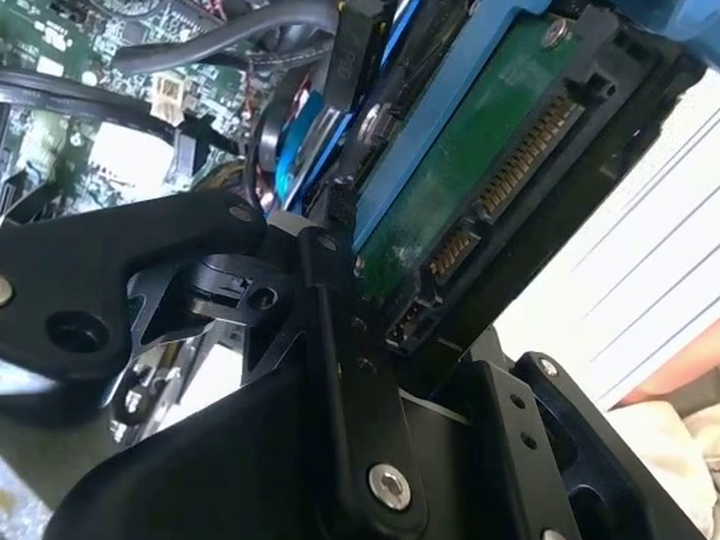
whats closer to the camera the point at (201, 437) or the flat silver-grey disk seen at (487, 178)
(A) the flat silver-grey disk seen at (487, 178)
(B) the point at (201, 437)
(B) the point at (201, 437)
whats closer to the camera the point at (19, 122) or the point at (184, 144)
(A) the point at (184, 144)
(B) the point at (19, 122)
(A) the point at (184, 144)
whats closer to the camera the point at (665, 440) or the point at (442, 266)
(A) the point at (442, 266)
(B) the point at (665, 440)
(A) the point at (442, 266)
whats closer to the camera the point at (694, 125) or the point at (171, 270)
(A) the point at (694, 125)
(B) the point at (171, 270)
(B) the point at (171, 270)
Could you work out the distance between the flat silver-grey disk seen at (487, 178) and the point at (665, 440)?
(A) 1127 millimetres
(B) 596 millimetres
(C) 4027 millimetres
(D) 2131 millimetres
(B) 596 millimetres
